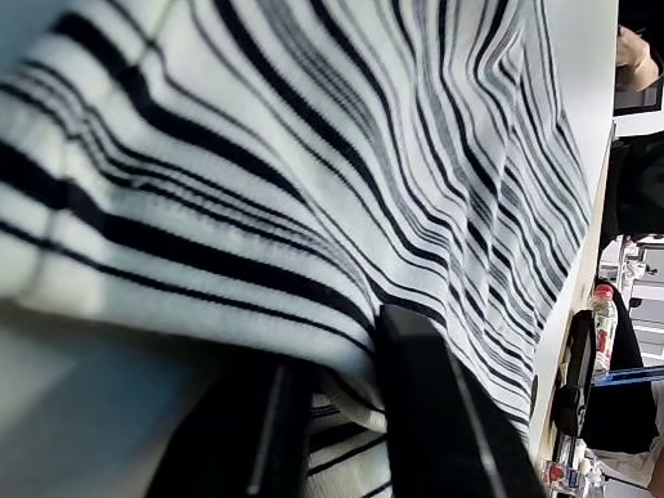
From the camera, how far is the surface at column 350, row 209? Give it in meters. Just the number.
0.099
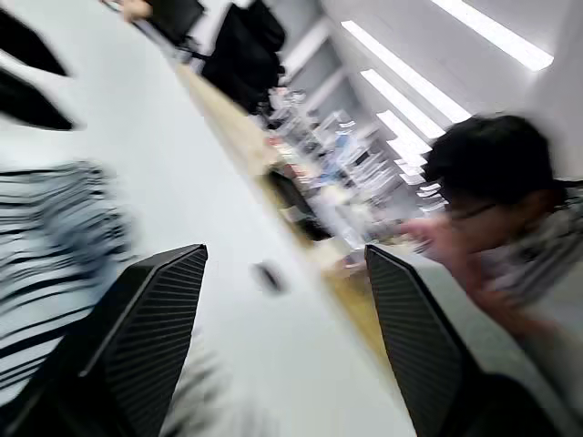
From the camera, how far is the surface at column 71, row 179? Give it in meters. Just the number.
0.198
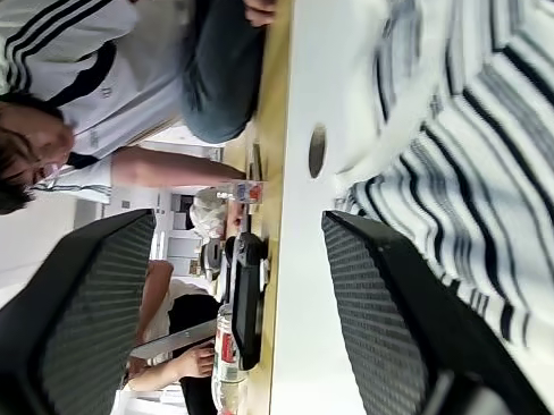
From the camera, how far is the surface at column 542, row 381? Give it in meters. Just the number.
0.109
